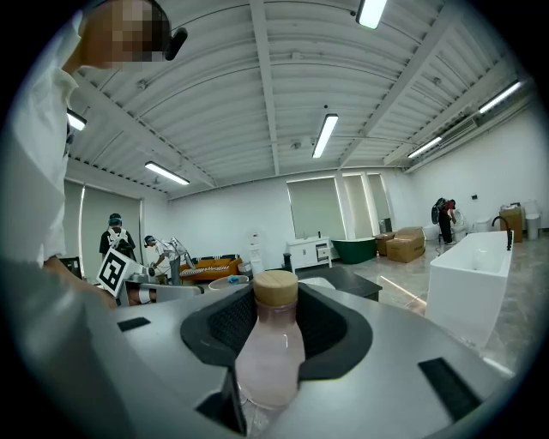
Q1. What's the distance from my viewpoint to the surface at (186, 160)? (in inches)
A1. 92.1 in

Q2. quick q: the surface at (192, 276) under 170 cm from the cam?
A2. No

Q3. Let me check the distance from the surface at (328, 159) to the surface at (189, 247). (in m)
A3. 5.115 m

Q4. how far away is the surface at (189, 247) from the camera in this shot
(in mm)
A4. 3709 mm

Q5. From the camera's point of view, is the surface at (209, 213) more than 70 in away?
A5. Yes

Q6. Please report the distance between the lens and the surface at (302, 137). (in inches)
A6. 82.2 in

